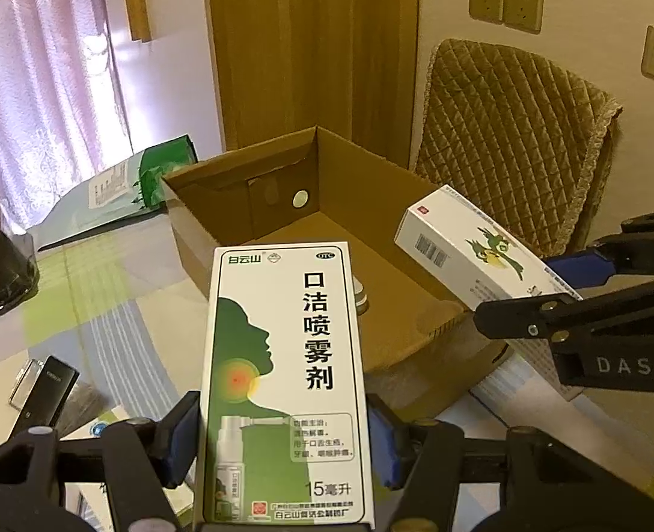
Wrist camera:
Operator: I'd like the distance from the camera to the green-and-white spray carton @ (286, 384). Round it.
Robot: 14cm
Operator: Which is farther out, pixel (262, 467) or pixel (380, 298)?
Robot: Pixel (380, 298)
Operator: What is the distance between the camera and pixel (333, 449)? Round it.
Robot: 13cm
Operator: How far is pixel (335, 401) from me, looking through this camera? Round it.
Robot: 14cm
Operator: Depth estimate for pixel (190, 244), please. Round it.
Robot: 45cm
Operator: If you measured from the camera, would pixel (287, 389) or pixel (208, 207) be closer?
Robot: Pixel (287, 389)
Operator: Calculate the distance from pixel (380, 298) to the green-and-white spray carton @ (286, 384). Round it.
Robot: 36cm
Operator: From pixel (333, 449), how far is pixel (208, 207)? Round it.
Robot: 42cm
